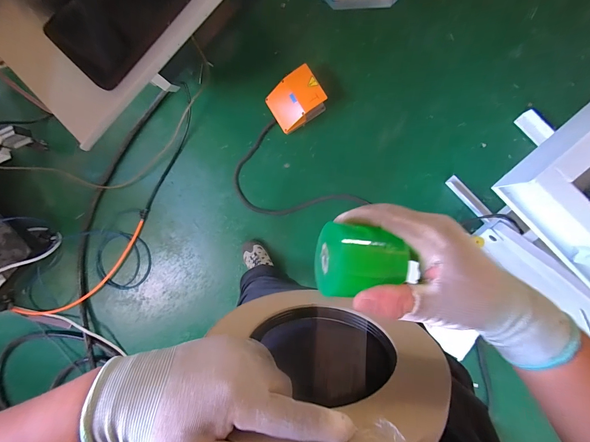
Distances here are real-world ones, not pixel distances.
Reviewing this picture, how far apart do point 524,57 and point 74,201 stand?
7.393 ft

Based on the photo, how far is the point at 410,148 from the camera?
1.314m

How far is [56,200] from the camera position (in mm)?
1450

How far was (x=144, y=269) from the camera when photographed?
142.3cm

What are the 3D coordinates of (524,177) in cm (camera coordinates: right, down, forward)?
(44.7, -8.5, 56.5)

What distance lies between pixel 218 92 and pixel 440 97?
99.5cm

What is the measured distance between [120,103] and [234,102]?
1129 millimetres

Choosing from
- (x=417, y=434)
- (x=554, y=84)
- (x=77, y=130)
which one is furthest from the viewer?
(x=554, y=84)

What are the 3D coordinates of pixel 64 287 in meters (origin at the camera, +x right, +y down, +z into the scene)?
(-1.186, 0.342, 1.491)

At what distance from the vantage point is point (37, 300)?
4.867ft

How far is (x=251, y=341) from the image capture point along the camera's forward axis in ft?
0.890

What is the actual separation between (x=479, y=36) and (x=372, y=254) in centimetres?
160.5

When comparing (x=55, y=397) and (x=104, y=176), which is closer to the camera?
(x=55, y=397)

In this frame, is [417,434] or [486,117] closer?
[417,434]

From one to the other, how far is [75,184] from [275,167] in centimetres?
106.5

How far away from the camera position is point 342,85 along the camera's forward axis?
138.1 cm

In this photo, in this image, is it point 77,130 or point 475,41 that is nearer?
point 77,130

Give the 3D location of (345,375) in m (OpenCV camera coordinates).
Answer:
(0.045, 0.139, 0.260)

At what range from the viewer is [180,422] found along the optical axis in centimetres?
18.9

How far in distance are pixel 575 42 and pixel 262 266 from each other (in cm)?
163.1

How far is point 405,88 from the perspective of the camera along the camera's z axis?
1.343 metres

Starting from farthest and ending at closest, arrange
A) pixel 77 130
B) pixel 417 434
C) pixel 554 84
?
pixel 554 84, pixel 77 130, pixel 417 434

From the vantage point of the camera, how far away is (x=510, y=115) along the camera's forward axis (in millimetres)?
1262
